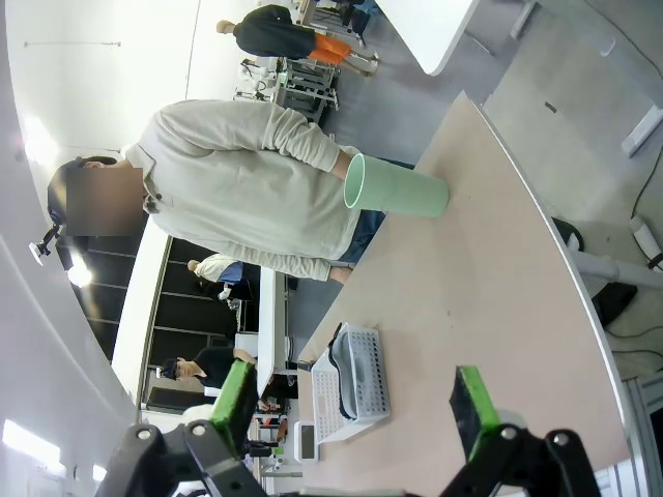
basket pixel ... 365,385
the point at 92,20 or the cup in front ... The cup.
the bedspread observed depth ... Not in view.
